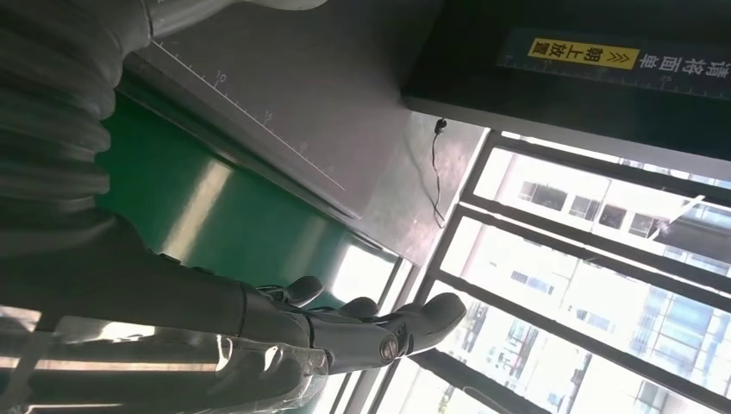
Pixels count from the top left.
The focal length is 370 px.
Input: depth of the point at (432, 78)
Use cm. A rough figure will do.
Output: about 37 cm
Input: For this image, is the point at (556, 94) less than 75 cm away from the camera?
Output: yes
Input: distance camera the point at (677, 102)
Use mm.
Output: about 271 mm
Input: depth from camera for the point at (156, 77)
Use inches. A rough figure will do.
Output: about 7 in
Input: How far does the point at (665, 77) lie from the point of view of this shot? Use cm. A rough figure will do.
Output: about 28 cm
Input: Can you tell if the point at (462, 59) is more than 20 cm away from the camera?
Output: yes
